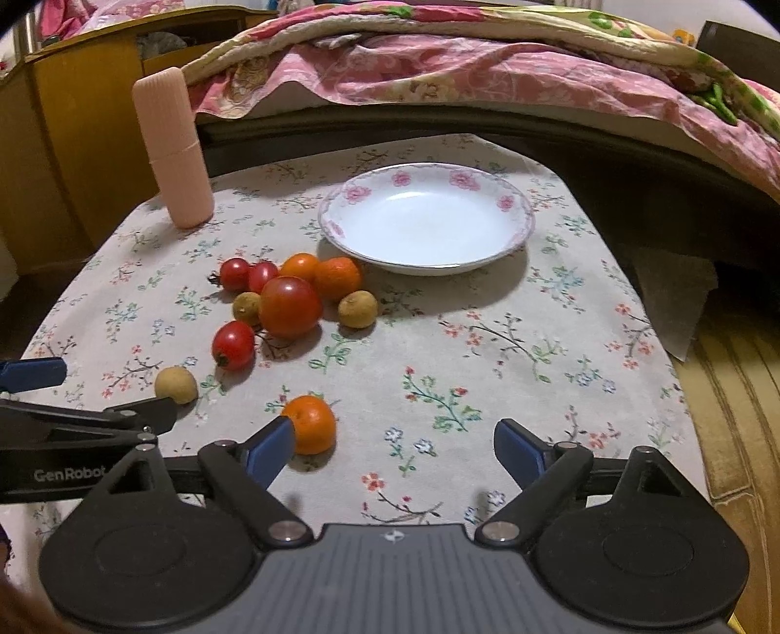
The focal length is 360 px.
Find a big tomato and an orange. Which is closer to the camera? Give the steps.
Big tomato: pixel (290, 306), depth ≈ 23.0 cm
Orange: pixel (310, 425), depth ≈ 18.3 cm
Compare the depths: 18.3 < 23.0
Closer to the camera: orange
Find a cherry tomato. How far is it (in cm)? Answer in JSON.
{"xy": [233, 345], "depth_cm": 22.0}
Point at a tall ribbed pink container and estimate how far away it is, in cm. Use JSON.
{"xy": [173, 147], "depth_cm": 29.5}
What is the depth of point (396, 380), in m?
0.226
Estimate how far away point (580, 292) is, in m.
0.263
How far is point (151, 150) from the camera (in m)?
0.289
